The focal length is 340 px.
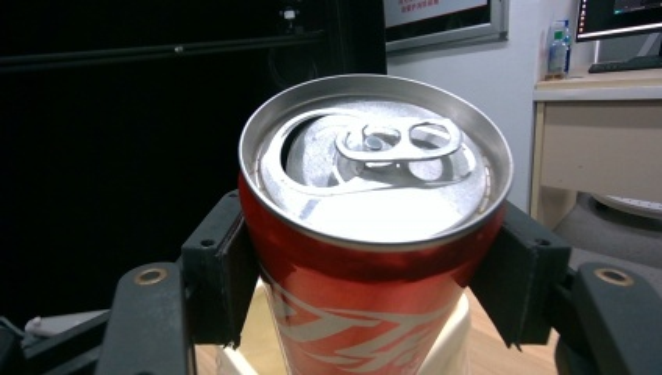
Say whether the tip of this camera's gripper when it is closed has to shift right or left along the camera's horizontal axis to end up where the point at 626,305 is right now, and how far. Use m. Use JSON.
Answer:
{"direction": "right", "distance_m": 0.043}

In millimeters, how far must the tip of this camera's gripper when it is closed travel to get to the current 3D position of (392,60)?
1703

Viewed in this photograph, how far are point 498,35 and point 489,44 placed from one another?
0.147 feet

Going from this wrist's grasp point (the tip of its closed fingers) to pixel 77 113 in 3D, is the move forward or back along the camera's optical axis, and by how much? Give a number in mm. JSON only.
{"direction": "forward", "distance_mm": 822}

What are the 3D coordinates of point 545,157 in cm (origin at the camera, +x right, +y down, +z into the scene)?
(86.6, -12.1, 135.7)

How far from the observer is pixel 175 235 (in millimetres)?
1170

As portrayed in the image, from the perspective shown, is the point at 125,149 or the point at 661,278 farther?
the point at 661,278

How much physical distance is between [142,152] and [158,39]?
13.78 inches

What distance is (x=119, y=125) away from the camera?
1.00 metres

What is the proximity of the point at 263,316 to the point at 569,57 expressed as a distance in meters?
1.52

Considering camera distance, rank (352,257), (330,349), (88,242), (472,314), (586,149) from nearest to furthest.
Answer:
(352,257) → (330,349) → (472,314) → (88,242) → (586,149)

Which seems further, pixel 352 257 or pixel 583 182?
pixel 583 182

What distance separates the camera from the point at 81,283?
40.18 inches

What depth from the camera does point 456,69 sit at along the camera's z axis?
1.46 metres

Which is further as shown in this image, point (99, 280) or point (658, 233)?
point (658, 233)

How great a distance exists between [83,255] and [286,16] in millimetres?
1054

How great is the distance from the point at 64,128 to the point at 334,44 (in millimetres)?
959

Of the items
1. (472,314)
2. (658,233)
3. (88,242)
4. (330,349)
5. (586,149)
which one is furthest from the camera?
(658,233)

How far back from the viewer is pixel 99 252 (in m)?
1.03

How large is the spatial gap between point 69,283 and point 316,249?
4.084ft

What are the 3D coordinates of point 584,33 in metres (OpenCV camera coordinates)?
(1.020, -0.615, 1.350)

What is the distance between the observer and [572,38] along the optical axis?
1.39m

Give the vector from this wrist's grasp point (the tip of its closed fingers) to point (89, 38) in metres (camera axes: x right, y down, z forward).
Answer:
(-0.675, -0.418, 0.819)

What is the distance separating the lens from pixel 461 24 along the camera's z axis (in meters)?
1.44

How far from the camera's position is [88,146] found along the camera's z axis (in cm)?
96.1

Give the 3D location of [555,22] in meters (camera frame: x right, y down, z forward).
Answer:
(0.846, -0.619, 1.267)

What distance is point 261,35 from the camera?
124.5 centimetres
